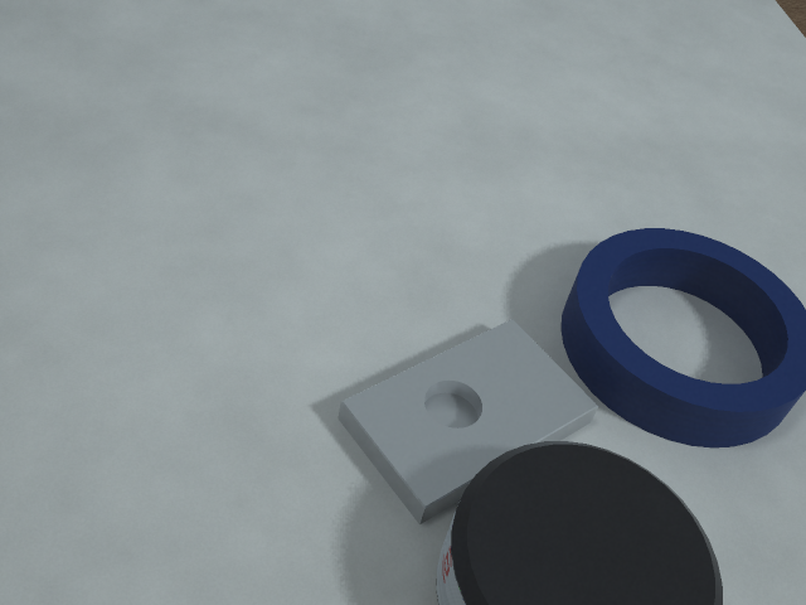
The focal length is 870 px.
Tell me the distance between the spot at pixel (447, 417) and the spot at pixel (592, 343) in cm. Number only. 6.6
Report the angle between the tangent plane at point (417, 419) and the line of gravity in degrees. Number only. 90
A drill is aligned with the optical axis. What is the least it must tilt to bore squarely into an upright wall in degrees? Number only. 46
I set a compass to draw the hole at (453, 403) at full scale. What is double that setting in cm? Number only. 2.2
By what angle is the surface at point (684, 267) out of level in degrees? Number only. 90
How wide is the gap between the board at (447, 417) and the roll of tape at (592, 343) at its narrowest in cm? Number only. 1.1
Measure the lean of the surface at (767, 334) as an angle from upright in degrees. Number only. 0
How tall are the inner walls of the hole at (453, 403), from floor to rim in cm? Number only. 0.8
